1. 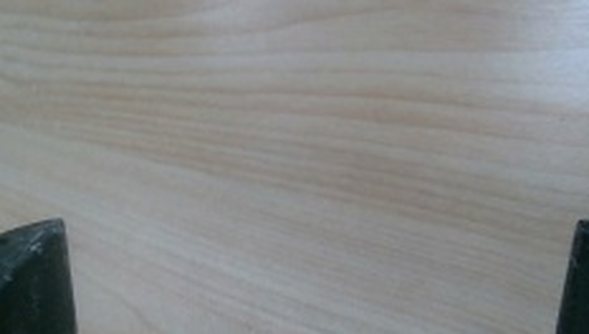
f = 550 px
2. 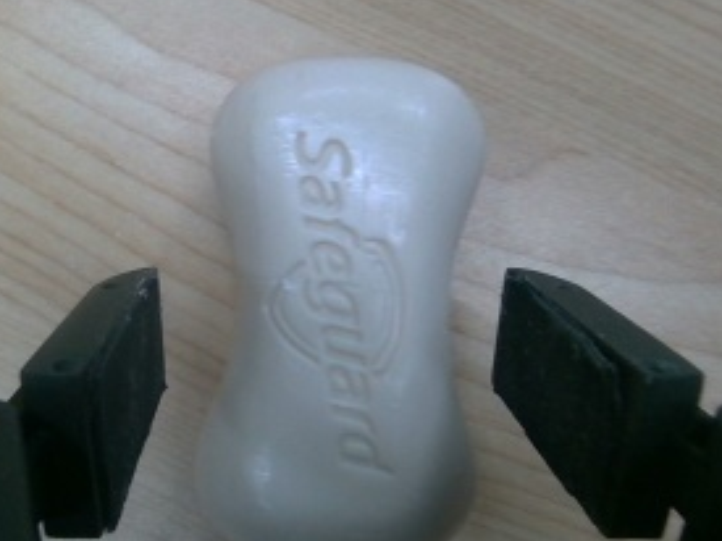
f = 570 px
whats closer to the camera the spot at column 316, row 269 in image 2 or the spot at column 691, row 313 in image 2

The closer one is the spot at column 316, row 269 in image 2.

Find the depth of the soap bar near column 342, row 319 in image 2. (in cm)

9.4 centimetres from the camera.

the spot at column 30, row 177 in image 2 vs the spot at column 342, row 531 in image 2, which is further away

Probably the spot at column 30, row 177 in image 2.

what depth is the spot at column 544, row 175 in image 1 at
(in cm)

The camera is 13.6 centimetres from the spot at column 544, row 175 in image 1.

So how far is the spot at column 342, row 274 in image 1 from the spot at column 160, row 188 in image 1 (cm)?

Somewhere around 5.9 centimetres.

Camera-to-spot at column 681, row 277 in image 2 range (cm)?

I'd say 12.9 centimetres.

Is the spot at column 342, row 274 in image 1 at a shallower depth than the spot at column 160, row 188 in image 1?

yes

